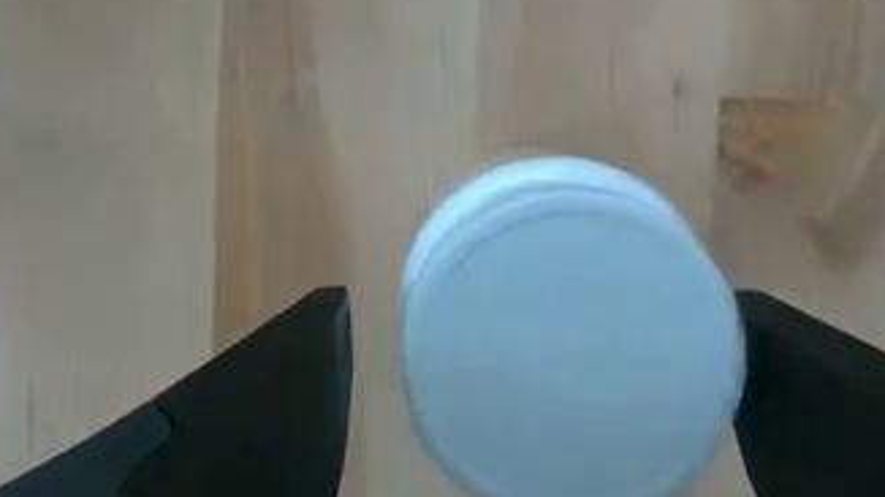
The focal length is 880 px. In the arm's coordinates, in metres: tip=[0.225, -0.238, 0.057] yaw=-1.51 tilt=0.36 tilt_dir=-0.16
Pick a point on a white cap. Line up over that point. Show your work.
White cap: pixel (571, 346)
Spot straight below the gripper: (542, 327)
Offset right in the image: about 0.002 m
Offset up in the image: about -0.001 m
Image right, in the arm's axes = (cos(yaw), sin(yaw)) = (cos(-1.51), sin(-1.51)) = (0.061, -0.998)
Image up, in the arm's axes = (-sin(yaw), cos(yaw)) = (0.998, 0.061)
Move = offset right * image right + offset up * image up = 0.002 * (0.061, -0.998) + (-0.001) * (0.998, 0.061) = (-0.001, -0.002) m
Goal = tip + move = (0.225, -0.238) + (-0.001, -0.002) = (0.224, -0.240) m
Length of the move = sqrt((-0.001)^2 + (-0.002)^2) = 0.002 m
Lined up before the move (within 0.02 m)? 0.002 < 0.02, so yes
